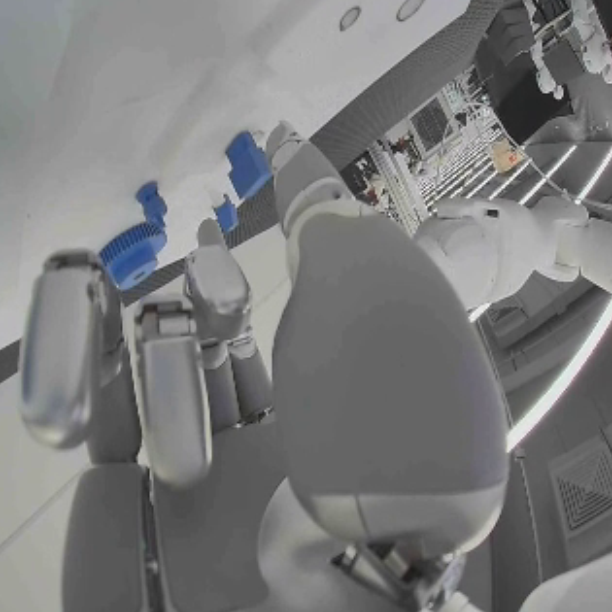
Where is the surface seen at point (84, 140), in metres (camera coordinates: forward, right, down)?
(0.068, -0.083, -0.048)

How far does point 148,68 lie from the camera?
6.5 cm

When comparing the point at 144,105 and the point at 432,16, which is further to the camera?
the point at 432,16

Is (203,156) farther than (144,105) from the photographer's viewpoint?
Yes

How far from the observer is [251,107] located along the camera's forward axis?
133 millimetres

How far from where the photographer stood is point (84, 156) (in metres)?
0.075

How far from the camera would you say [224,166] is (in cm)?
18.0

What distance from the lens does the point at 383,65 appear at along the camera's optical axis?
0.603ft

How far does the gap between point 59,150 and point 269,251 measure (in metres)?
1.233

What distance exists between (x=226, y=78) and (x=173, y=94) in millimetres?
26

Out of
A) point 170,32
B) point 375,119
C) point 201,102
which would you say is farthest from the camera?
point 375,119

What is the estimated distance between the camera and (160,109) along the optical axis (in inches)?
3.41

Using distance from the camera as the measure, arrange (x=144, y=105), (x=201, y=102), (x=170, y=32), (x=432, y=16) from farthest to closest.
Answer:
(x=432, y=16) > (x=201, y=102) > (x=144, y=105) > (x=170, y=32)

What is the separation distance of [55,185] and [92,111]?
3.4 cm

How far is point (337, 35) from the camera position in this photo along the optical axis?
0.367 ft

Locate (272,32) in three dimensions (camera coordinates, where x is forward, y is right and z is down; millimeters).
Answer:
(86, -13, -93)

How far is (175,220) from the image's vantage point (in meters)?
0.211

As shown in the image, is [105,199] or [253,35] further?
[105,199]

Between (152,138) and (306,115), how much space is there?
0.436 feet

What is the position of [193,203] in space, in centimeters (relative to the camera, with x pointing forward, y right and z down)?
(20.5, -9.7, -7.0)

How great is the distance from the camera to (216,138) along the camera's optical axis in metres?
0.139

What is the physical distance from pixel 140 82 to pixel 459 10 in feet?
0.826

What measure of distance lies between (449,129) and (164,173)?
3.088 metres
